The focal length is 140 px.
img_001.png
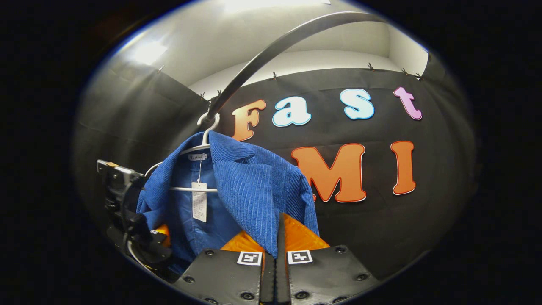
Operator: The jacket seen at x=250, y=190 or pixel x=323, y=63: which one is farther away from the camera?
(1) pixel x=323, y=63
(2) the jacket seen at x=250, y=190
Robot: (1)
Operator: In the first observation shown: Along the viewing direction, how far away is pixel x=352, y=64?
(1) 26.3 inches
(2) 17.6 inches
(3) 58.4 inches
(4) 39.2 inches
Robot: (4)
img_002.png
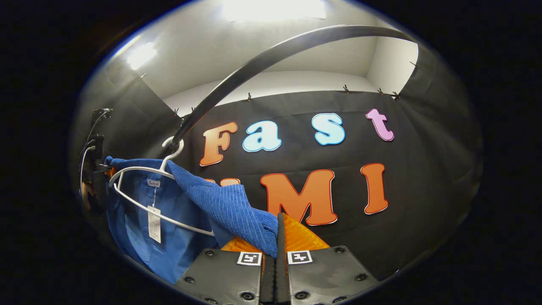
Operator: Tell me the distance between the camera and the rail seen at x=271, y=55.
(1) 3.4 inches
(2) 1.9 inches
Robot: (1)
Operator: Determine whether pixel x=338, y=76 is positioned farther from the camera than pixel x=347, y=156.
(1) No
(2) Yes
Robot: (2)
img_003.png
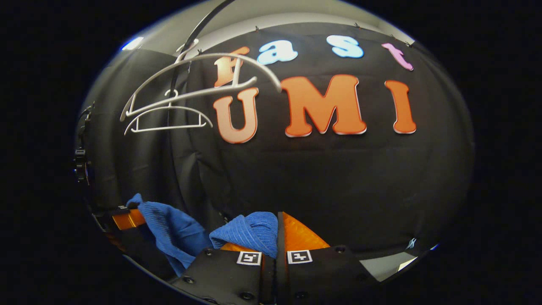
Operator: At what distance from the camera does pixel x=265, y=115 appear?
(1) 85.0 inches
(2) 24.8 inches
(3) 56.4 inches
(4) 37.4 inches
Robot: (2)
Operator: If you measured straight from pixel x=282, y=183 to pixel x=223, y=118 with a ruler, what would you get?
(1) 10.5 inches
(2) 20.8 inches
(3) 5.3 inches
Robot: (2)
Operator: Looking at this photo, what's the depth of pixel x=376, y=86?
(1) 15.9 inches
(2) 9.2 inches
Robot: (1)
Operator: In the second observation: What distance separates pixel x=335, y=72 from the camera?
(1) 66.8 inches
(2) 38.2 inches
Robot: (1)
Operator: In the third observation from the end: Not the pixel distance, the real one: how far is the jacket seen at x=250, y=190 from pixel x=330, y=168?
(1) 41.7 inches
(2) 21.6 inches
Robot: (2)
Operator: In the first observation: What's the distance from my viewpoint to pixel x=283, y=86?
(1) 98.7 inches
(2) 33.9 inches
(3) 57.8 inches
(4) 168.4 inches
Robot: (2)
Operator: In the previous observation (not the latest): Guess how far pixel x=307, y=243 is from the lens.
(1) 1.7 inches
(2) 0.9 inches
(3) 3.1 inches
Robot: (3)
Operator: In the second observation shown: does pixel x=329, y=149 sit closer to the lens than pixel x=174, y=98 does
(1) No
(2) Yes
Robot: (2)
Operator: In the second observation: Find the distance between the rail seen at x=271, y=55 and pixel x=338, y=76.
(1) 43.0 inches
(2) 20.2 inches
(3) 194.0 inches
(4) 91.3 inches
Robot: (4)
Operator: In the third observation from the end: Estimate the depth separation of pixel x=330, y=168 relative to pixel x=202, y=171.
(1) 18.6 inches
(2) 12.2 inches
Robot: (2)
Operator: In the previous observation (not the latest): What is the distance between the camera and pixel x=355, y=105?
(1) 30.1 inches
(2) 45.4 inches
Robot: (1)
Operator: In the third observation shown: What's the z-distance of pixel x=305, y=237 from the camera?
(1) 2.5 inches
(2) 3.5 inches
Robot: (2)
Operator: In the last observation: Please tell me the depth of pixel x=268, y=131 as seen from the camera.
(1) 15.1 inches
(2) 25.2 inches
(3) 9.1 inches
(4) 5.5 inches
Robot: (2)
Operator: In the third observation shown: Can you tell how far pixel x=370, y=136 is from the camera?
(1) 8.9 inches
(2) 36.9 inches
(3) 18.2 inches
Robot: (3)
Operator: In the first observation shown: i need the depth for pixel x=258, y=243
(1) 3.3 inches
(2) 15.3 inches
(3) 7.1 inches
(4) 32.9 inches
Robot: (1)
